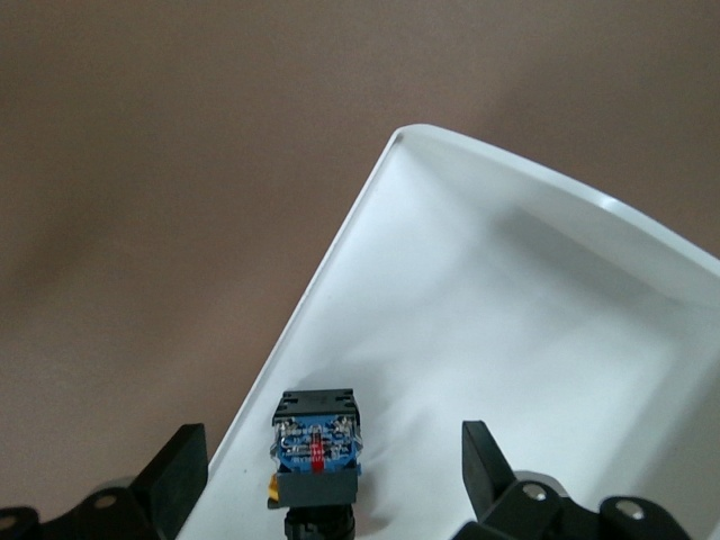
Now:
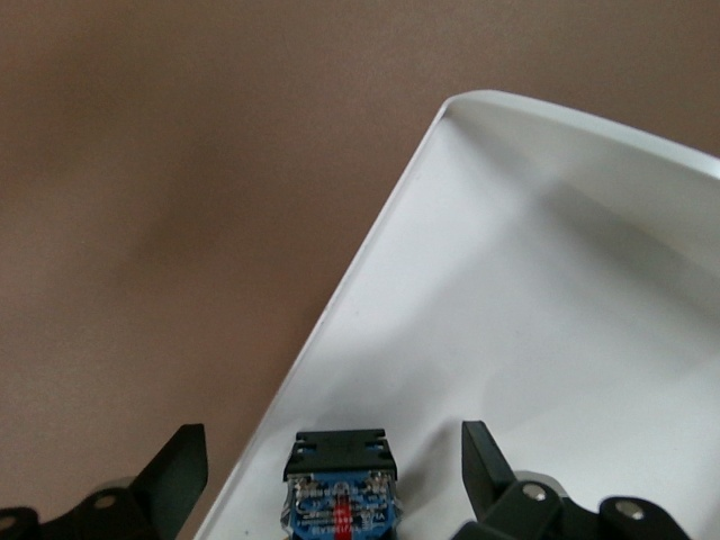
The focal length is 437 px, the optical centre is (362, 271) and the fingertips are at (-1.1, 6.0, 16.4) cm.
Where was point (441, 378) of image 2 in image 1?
[400, 350]
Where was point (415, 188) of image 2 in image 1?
[375, 199]
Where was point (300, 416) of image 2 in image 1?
[286, 378]
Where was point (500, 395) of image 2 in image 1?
[449, 364]
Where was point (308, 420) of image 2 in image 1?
[292, 381]
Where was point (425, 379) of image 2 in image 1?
[387, 350]
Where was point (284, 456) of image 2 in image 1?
[273, 409]
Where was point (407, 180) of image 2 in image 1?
[369, 193]
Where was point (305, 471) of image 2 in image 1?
[288, 415]
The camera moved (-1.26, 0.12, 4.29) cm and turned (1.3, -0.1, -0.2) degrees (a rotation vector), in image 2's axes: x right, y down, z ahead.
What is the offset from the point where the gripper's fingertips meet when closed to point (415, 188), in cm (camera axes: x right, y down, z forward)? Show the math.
Same point in image 1: (375, 199)
Lens distortion: small
With the camera's turn undone = (375, 199) rotated by (-1.3, 0.1, 0.2) degrees = (376, 209)
Shift in x = 376 - 415 = -39 px
Pixels from centre = 376 - 362 = 14 px
Depth = (focal length · move right - pixels from centre · move ahead) / shift = (437 · (-1.26) - 14 · 4.29) / (-39) = (-550.62 - 60.06) / (-39) = -610.68 / (-39) = 15.7 cm
Right of the camera = (x - centre x) · depth / focal length = (415 - 362) · 15.7 / 437 = 1.9 cm
Down from the camera = (y - centre y) · depth / focal length = (188 - 271) · 15.7 / 437 = -3.0 cm
Offset = (right, down, depth) - fingertips = (1.9, -3.0, 15.7) - (-1.1, 6.0, 16.4) = (3.0, -9.0, -0.7) cm
Would closing now pinch that exact spot? no
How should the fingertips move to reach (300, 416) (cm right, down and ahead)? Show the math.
Same point in image 1: (286, 378)
Lens distortion: small
With the camera's turn undone = (286, 378) rotated by (-1.3, 0.1, 0.2) degrees = (286, 388)
Shift in y = 388 - 416 = -28 px
Pixels from centre = 388 - 271 = 117 px
Depth = (focal length · move down - pixels from centre · move ahead) / shift = (437 · 0.12 - 117 · 4.29) / (-28) = (52.44 - 501.93) / (-28) = -449.49 / (-28) = 16.1 cm
Right of the camera = (x - centre x) · depth / focal length = (300 - 362) · 16.1 / 437 = -2.3 cm
Down from the camera = (y - centre y) · depth / focal length = (416 - 271) · 16.1 / 437 = 5.3 cm
Offset = (right, down, depth) - fingertips = (-2.3, 5.3, 16.1) - (-1.1, 6.0, 16.4) = (-1.2, -0.7, -0.3) cm
Would closing now pinch that exact spot? yes
